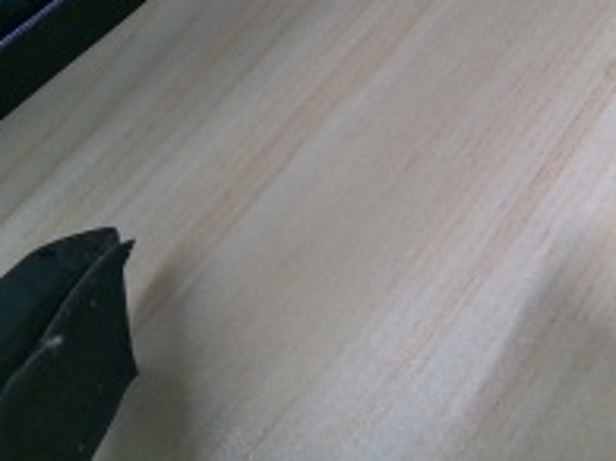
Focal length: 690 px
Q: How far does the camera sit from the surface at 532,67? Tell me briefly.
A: 13.1 centimeters from the camera.
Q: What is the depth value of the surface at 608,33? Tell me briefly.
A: I'd estimate 13.5 centimeters.
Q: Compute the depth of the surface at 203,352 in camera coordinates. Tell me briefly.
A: Roughly 10.4 centimeters.
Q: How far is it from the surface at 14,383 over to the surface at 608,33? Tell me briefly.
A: It's about 12.4 centimeters.
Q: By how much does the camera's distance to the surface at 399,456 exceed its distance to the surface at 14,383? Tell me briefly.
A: That's about 3.4 centimeters.
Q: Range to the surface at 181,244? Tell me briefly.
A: 11.3 centimeters from the camera.
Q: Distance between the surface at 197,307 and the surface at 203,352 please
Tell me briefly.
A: Straight line: 0.7 centimeters.
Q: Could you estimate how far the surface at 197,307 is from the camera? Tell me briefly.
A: 10.8 centimeters, roughly.
